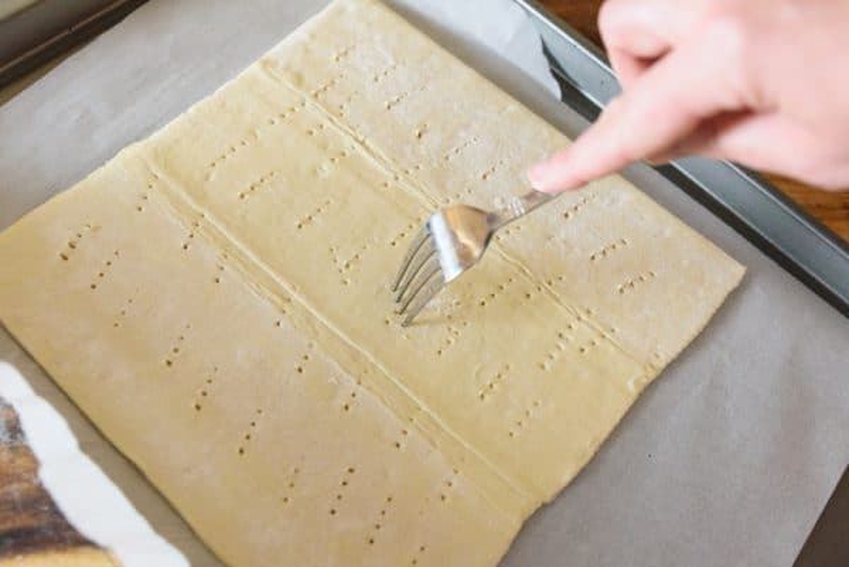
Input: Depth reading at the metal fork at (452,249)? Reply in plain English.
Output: That's 552 mm.
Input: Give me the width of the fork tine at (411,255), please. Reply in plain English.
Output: About 4 mm.
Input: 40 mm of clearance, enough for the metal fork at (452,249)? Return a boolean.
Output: true
